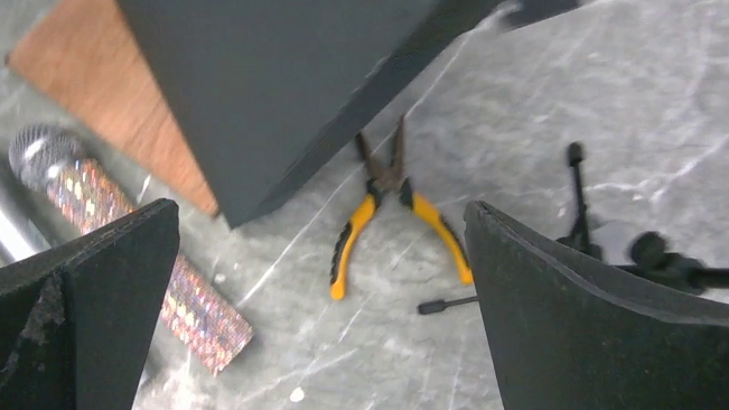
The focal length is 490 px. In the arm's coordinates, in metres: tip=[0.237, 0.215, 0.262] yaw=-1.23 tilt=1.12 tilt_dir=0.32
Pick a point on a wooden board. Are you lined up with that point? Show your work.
Wooden board: at (75, 57)
Where the gripper would land if lowered vertically: (317, 248)
Offset right in the picture ≈ -0.205 m
Offset up in the picture ≈ 0.154 m
Picture right, in the arm's axes = (cos(yaw), sin(yaw)) = (cos(-1.23), sin(-1.23)) = (0.334, -0.942)
Picture up, in the arm's axes = (-sin(yaw), cos(yaw)) = (0.942, 0.334)
Move = offset right * picture right + offset up * picture up = -0.205 * (0.334, -0.942) + 0.154 * (0.942, 0.334) = (0.077, 0.245) m
Goal = tip + move = (0.237, 0.215) + (0.077, 0.245) = (0.314, 0.460) m
Length of the move = sqrt(0.077^2 + 0.245^2) = 0.257 m
Lined up (within 0.02 m)? 0.257 >= 0.02, so no
